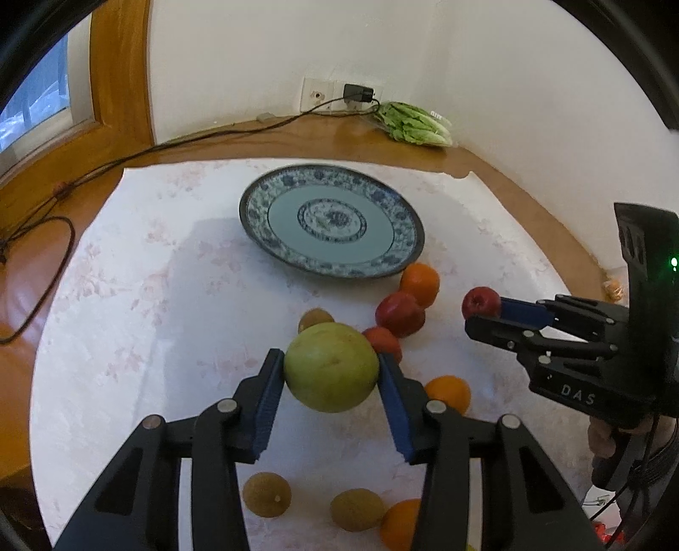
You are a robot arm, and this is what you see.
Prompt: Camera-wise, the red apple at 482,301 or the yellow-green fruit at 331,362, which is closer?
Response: The yellow-green fruit, by the look of it.

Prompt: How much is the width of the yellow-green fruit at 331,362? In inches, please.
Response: Something like 1.5 in.

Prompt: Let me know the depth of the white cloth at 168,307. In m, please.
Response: Approximately 0.161 m.

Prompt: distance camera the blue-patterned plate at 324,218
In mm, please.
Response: 243 mm or so.

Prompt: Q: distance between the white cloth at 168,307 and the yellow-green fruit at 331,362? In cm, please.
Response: Looks like 13.3 cm.

